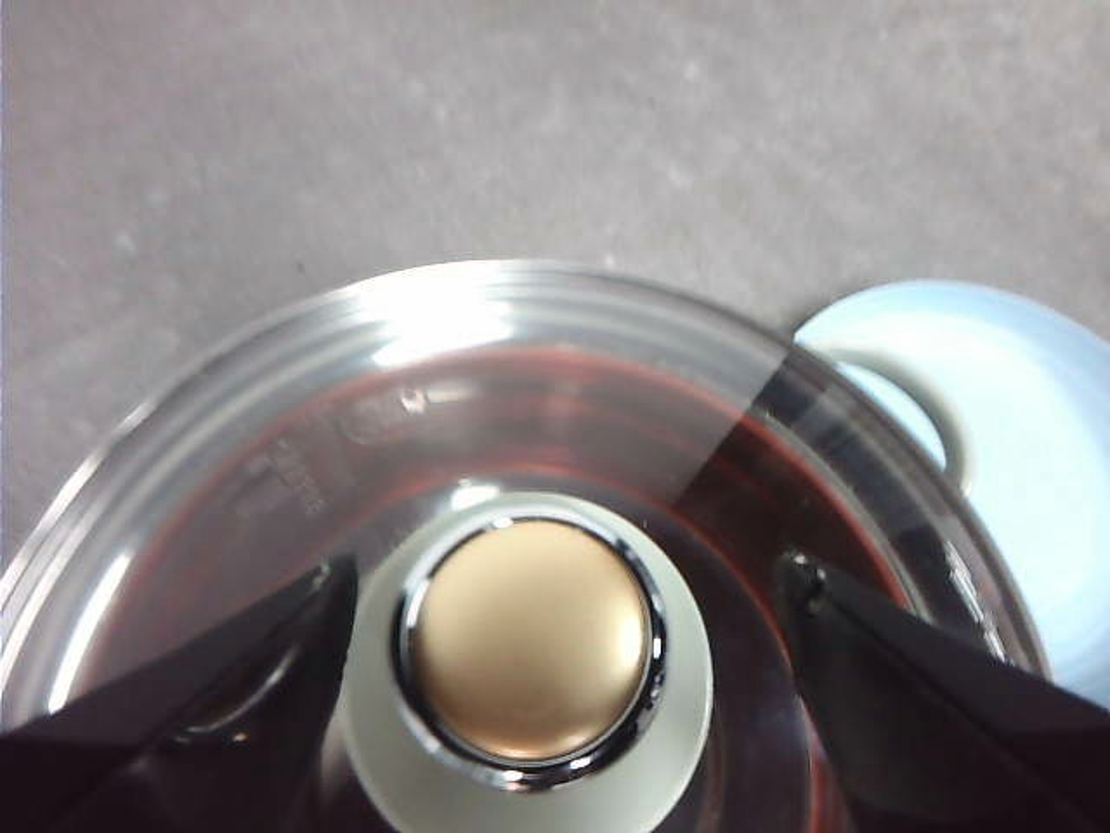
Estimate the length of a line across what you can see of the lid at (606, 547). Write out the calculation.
Physical size: about 23.4 cm
Endpoints: (27, 544), (991, 549)
Apparent size = sqrt((991 - 27)^2 + (549 - 544)^2) = 964 px
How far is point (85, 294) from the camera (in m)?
0.380
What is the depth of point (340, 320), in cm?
21.9
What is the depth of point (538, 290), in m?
0.232
